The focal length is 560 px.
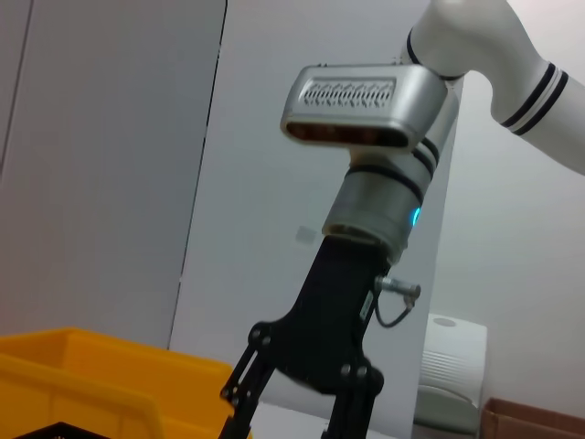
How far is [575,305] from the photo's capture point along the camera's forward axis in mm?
2422

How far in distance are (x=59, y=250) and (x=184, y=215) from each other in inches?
11.38

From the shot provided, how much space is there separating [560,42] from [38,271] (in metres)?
2.31

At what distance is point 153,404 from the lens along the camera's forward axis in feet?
1.27

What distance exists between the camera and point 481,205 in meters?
2.50

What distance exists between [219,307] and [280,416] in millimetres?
208

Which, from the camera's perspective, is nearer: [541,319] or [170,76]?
[170,76]

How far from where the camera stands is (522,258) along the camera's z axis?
2.47 m

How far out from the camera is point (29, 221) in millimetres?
580

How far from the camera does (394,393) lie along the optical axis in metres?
0.83

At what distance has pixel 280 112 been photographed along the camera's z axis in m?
0.90

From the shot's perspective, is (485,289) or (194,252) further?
(485,289)

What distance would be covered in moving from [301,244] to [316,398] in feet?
0.77

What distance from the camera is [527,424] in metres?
2.35

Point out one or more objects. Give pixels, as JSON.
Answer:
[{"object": "yellow bin", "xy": [82, 375]}]

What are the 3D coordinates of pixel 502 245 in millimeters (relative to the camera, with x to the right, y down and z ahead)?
(959, 104, 2492)

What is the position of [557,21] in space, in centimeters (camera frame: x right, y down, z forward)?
(110.1, -81.8, 228.7)
